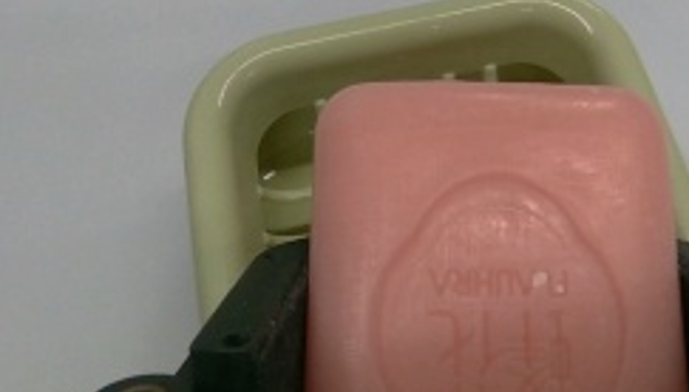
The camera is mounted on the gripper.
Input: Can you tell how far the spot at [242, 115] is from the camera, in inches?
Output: 4.6 inches
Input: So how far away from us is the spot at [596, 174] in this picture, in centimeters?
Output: 7.7 centimeters
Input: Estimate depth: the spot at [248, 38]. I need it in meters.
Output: 0.161 meters
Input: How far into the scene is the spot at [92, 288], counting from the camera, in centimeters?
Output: 14.0 centimeters
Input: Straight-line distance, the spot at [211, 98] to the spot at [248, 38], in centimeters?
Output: 5.0 centimeters
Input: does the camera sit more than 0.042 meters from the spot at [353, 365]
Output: Yes
